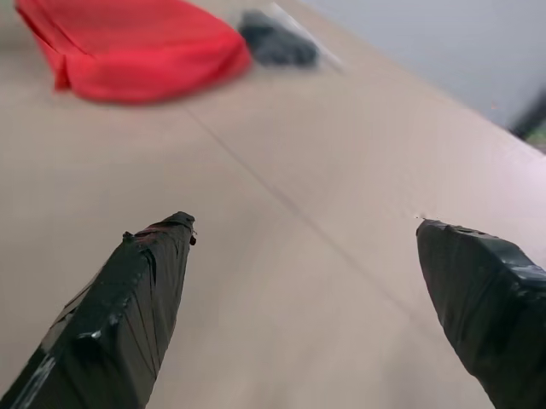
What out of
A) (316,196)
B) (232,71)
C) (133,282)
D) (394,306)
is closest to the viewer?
(133,282)

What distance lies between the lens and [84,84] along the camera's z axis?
0.978ft

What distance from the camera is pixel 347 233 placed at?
0.279 meters

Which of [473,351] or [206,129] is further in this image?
[206,129]

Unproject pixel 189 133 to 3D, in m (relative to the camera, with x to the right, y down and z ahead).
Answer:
(-0.075, -0.068, 0.319)

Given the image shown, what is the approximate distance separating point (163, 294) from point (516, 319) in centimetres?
7.0

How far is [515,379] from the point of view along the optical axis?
0.204 feet

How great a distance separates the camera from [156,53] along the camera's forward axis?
31.9cm

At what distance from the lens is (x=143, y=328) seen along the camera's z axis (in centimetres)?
6.5

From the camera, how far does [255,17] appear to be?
44.6 centimetres

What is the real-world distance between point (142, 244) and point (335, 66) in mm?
478

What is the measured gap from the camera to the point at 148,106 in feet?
1.089

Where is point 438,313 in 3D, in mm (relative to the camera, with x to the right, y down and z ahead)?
(45, 29, 89)

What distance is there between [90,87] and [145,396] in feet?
1.006

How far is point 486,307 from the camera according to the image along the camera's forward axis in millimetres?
69

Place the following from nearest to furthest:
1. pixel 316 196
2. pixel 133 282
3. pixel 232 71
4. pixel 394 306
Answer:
pixel 133 282
pixel 394 306
pixel 316 196
pixel 232 71

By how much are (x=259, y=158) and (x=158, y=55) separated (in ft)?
0.451

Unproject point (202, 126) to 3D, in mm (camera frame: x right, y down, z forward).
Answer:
(-65, -77, 329)

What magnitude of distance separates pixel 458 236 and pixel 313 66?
434mm

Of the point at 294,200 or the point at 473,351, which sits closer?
the point at 473,351

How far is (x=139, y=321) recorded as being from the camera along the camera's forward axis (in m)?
0.063

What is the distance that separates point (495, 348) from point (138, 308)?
70mm
